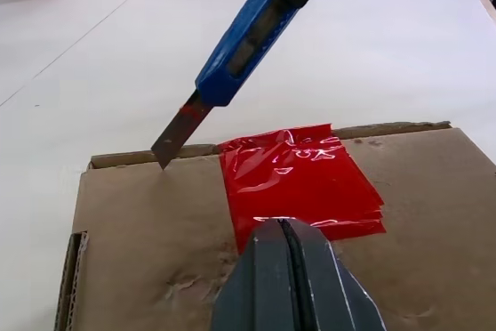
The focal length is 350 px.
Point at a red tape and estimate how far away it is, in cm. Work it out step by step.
Pixel: (301, 180)
Edge pixels: (226, 196), (364, 176)
Size in pixels = sqrt((364 - 226)^2 + (196 - 176)^2) = 139 px
Physical size: about 5.1 cm
Distance from the camera = focal length * physical size / size in pixels = 350 * 5.1 / 139 = 12.8 cm
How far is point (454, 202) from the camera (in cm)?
12.4
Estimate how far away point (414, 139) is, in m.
0.15
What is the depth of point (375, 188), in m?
0.13
